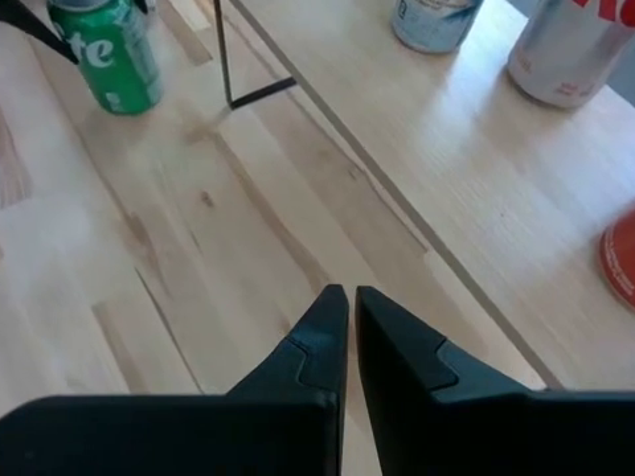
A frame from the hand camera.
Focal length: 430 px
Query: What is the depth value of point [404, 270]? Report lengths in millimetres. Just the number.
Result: 389
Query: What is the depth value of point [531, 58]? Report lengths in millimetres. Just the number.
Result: 276
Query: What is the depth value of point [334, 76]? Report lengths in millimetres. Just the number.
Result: 290
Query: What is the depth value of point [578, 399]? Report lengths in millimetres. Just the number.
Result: 35
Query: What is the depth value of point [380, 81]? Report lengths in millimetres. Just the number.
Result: 291
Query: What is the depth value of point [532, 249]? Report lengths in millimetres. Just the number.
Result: 243
